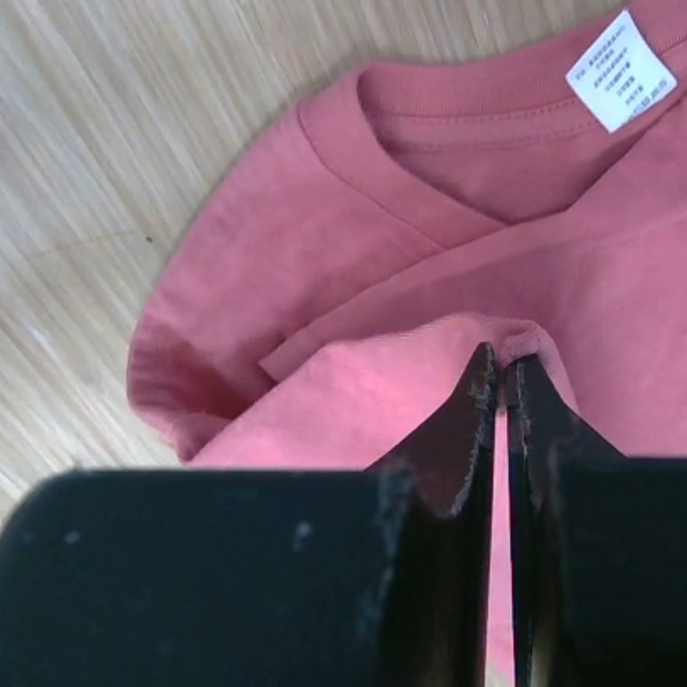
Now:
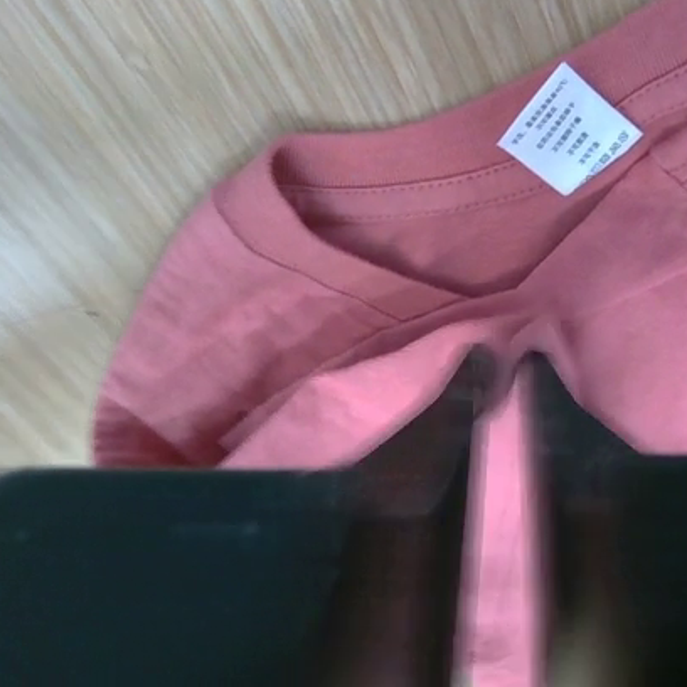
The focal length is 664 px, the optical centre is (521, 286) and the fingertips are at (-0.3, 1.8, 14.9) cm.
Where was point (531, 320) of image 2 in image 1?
[563, 249]
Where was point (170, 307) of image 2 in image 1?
[231, 223]
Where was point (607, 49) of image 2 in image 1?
[652, 11]
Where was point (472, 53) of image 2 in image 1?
[538, 7]
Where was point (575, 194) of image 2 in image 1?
[618, 132]
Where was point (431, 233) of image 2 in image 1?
[487, 163]
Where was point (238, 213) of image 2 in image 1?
[319, 130]
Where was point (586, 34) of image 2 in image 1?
out of view
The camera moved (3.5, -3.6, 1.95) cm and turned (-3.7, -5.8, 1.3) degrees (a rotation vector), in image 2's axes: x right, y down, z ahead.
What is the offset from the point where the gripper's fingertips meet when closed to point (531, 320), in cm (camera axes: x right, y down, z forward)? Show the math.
In image 1: (563, 249)
Lens distortion: small
Corrected for the turn = (563, 249) rotated by (3.7, 5.8, -1.3) degrees = (630, 203)
Parallax in y = 203 - 320 = -117 px
Pixels from centre = 203 - 286 = -83 px
Depth = (focal length * move down - pixels from centre * move ahead) / parallax = (664 * (-3.6) - (-83) * 1.95) / (-117) = (-2390.4 - (-161.85)) / (-117) = -2228.55 / (-117) = 19.0 cm
Right of the camera = (x - centre x) * depth / focal length = (531 - 521) * 19.0 / 664 = 0.3 cm
Down from the camera = (y - centre y) * depth / focal length = (320 - 286) * 19.0 / 664 = 1.0 cm
From the fingertips = (right, down, depth) - fingertips = (0.3, 1.0, 19.0) - (-0.3, 1.8, 14.9) = (0.6, -0.8, 4.1) cm
Between the fingers? no
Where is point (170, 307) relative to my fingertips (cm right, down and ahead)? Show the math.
In image 1: (231, 223)
Lens distortion: small
Corrected for the turn = (231, 223) rotated by (3.7, 5.8, -1.3) degrees = (304, 188)
Parallax in x = 304 - 170 = 134 px
Pixels from centre = 304 - 521 = -217 px
Depth = (focal length * move right - pixels from centre * move ahead) / parallax = (664 * 3.5 - (-217) * 1.95) / 134 = (2324 - (-423.15)) / 134 = 2747.15 / 134 = 20.5 cm
Right of the camera = (x - centre x) * depth / focal length = (170 - 521) * 20.5 / 664 = -10.8 cm
Down from the camera = (y - centre y) * depth / focal length = (307 - 286) * 20.5 / 664 = 0.6 cm
From the fingertips = (right, down, depth) - fingertips = (-10.8, 0.6, 20.5) - (-0.3, 1.8, 14.9) = (-10.5, -1.2, 5.6) cm
Between the fingers? no
